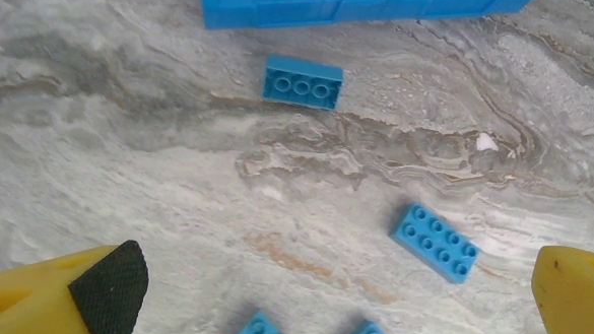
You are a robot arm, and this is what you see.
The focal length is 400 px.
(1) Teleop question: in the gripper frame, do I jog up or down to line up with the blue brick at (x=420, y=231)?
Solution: down
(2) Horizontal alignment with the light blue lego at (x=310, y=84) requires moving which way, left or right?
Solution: left
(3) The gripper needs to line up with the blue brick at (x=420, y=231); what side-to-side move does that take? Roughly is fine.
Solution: right by 7 cm
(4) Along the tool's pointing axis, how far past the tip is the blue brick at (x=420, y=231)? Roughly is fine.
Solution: around 17 cm
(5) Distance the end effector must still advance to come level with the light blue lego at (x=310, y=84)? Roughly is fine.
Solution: around 24 cm
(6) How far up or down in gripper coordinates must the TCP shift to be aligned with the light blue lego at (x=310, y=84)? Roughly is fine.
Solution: down by 5 cm
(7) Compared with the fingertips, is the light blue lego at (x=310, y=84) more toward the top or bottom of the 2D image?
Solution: top
